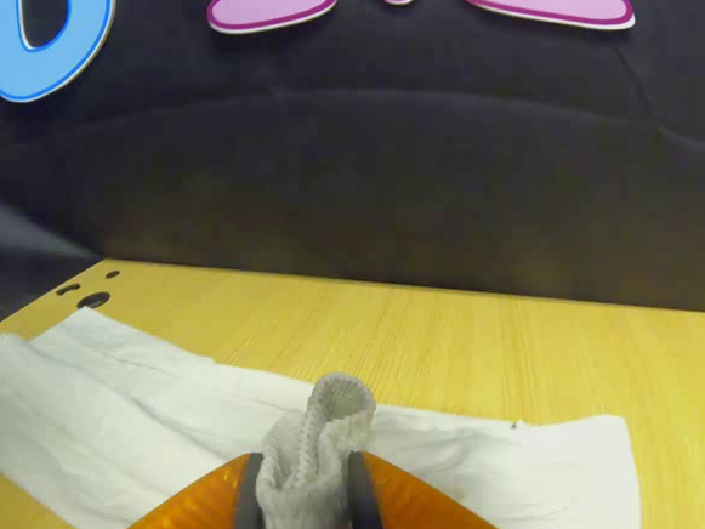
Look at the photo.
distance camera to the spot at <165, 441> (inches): 9
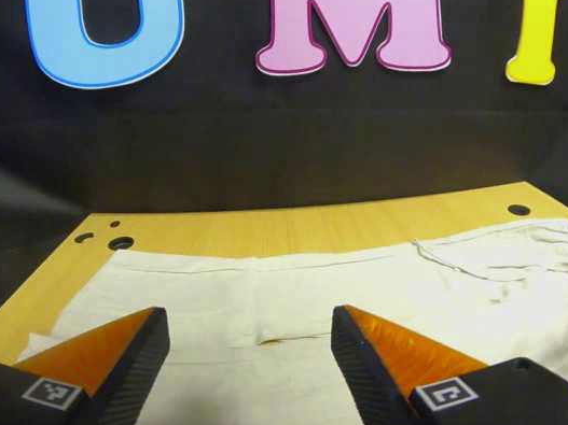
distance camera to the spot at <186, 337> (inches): 16
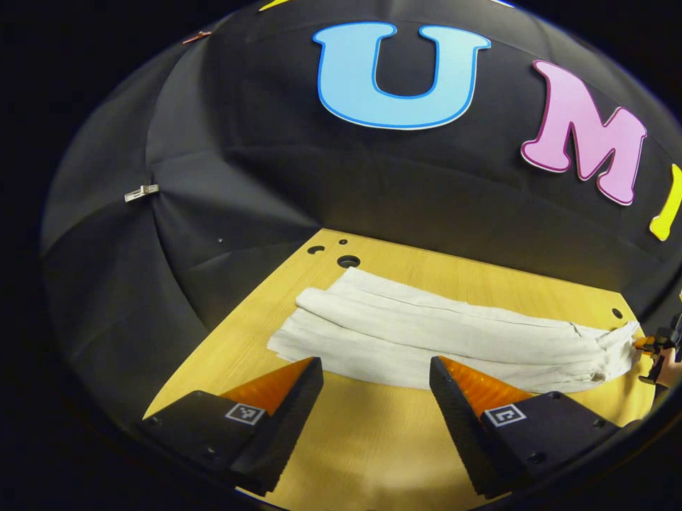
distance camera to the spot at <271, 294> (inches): 17
